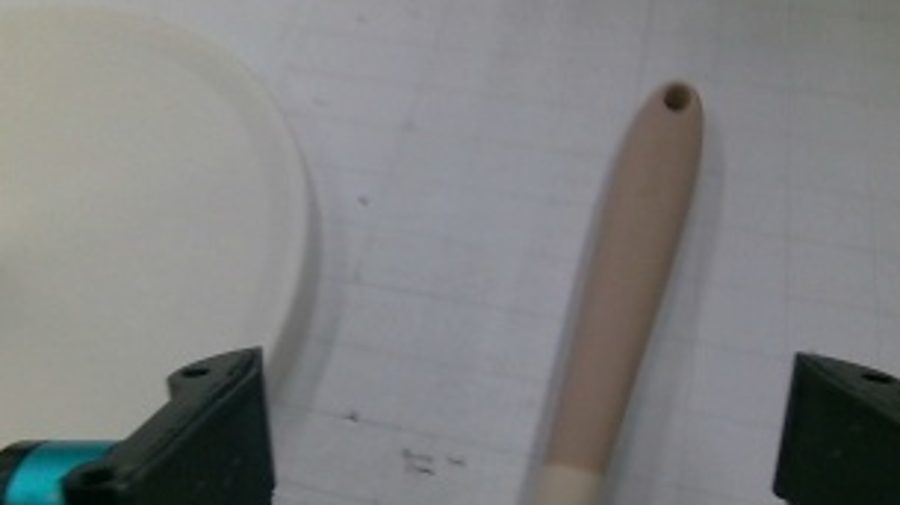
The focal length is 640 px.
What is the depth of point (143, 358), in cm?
16.1
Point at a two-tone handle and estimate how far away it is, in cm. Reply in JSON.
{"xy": [618, 308], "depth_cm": 16.6}
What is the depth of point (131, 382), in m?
0.158
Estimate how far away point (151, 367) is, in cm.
16.0
